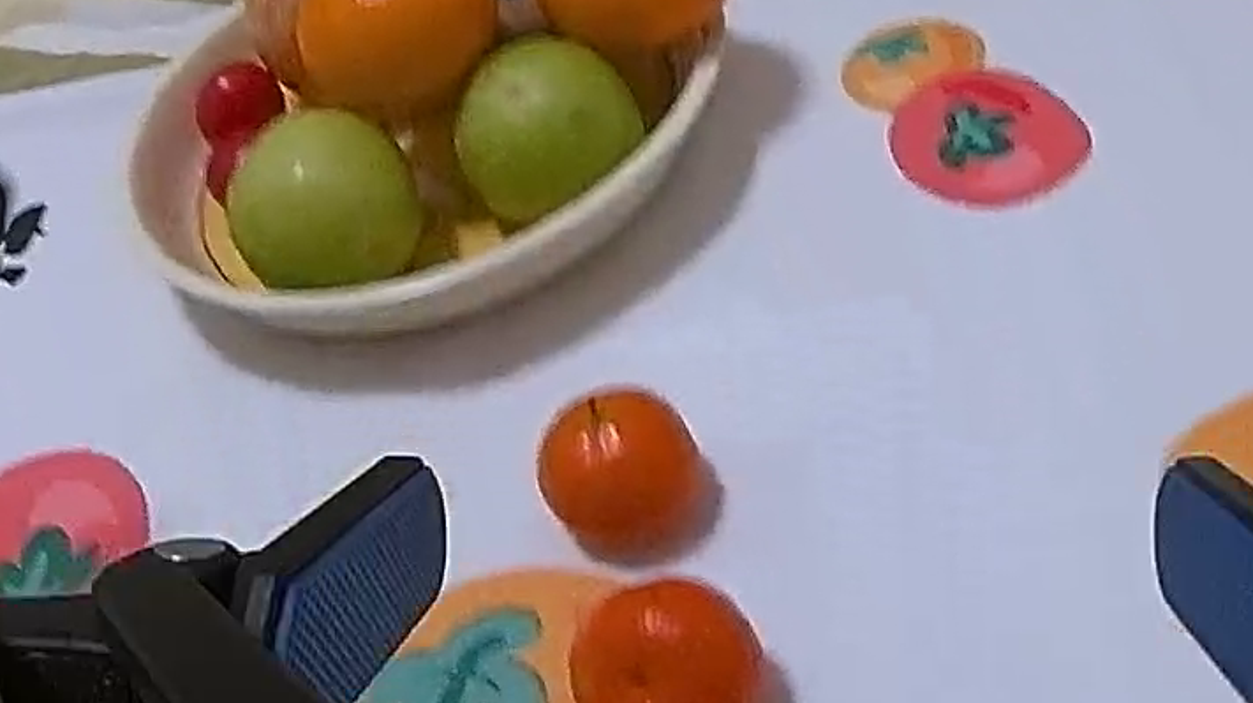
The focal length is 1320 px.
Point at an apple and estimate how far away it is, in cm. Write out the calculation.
Position in the image: (548, 111)
Endpoints: (464, 172), (615, 69)
Size in pixels = √((615 − 464)² + (172 − 69)²) = 183 px
Physical size ≈ 5.1 cm
Distance = focal length × physical size ÷ size in pixels = 1320 × 5.1 ÷ 183 = 36.8 cm
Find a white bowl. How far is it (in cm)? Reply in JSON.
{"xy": [166, 152], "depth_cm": 40.6}
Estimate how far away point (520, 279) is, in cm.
34.7
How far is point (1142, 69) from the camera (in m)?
0.410
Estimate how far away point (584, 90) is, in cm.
35.8
